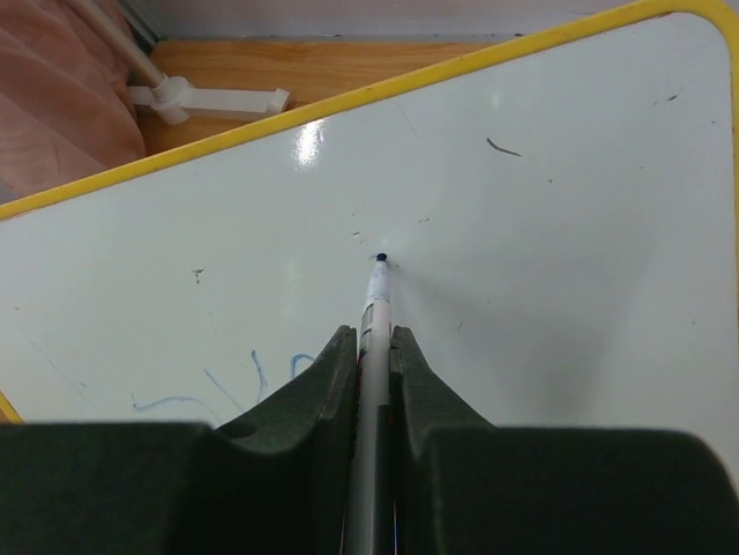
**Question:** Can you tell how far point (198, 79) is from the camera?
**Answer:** Around 67.3 cm.

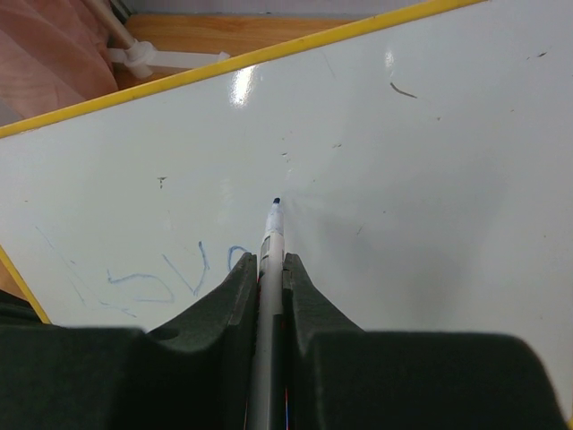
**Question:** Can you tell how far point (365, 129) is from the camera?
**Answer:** Around 17.9 cm.

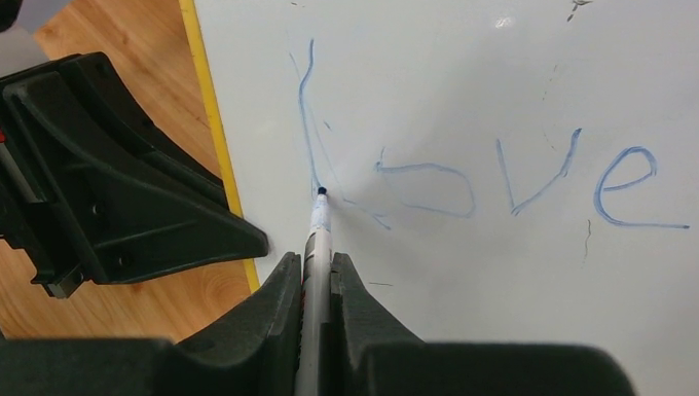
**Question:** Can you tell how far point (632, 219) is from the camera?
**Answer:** Around 16.8 cm.

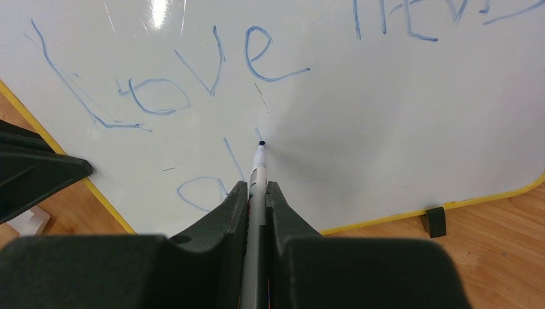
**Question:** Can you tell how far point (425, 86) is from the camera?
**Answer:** Around 16.9 cm.

